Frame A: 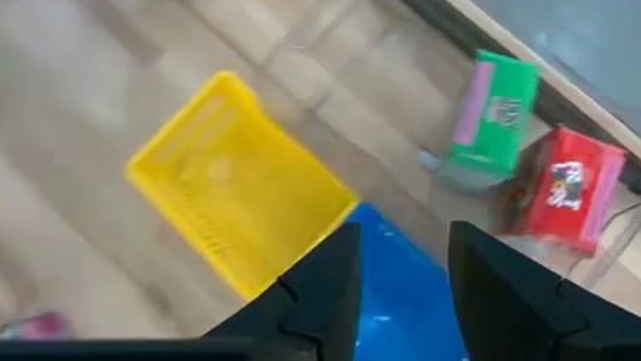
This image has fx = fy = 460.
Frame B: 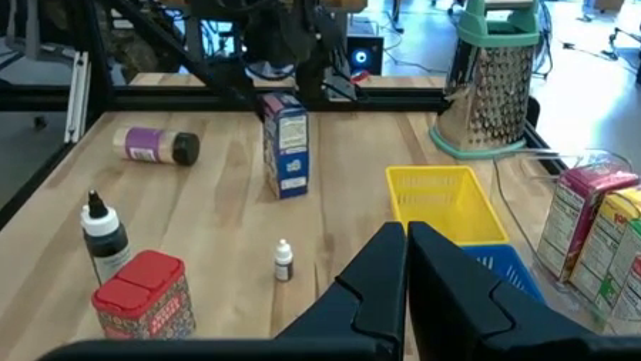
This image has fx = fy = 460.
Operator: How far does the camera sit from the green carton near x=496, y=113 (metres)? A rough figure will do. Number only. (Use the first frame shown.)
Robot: 0.27
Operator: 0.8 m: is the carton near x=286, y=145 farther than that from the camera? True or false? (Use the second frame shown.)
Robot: False
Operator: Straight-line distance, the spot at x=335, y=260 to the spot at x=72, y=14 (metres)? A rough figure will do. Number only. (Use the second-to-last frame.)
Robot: 0.48
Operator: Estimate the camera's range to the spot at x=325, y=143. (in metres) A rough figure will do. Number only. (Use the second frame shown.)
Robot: 0.75
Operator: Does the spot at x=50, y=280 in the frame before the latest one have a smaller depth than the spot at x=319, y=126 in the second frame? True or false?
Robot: True
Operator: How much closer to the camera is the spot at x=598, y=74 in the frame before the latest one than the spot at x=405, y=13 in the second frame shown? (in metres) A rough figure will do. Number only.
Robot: 3.14
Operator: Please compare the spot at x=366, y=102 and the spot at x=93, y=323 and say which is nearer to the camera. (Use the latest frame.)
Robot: spot at x=93, y=323
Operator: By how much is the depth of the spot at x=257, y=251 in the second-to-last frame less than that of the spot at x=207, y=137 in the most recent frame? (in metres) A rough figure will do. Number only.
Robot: 0.36
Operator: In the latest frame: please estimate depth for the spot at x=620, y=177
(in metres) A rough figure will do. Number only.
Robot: 0.43
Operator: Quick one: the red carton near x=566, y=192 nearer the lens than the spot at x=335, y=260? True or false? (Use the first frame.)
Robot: False
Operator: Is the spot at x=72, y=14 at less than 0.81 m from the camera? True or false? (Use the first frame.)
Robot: True
